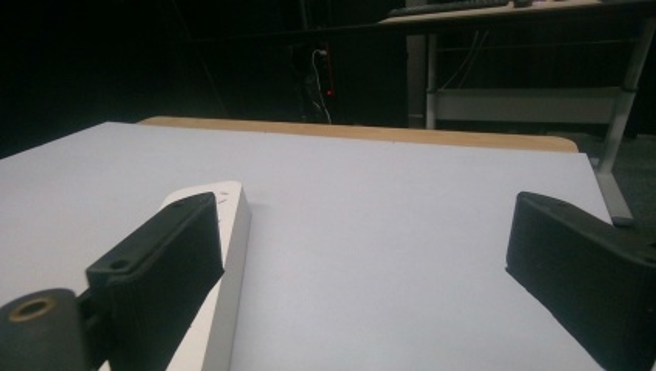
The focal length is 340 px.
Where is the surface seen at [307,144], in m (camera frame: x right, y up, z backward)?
(-0.027, 0.058, -0.468)

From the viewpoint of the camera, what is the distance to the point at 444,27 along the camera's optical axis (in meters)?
1.006

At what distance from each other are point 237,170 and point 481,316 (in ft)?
1.019

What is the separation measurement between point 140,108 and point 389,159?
1.222 m

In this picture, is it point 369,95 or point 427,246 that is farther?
point 369,95

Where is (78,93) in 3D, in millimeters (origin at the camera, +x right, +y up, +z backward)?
(-763, 286, -1023)

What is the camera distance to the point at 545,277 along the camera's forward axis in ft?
0.272

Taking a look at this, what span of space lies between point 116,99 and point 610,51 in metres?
2.133

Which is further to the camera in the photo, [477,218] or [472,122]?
[472,122]

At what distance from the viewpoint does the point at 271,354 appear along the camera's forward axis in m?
0.189

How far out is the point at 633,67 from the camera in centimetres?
122.8

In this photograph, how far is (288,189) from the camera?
14.13 inches

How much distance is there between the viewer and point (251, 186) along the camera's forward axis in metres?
0.374

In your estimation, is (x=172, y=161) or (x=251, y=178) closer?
(x=251, y=178)

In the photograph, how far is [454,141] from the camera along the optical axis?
0.467 m

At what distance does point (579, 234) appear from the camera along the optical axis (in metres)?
0.073

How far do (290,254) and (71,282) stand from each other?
171mm

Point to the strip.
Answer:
(225,255)
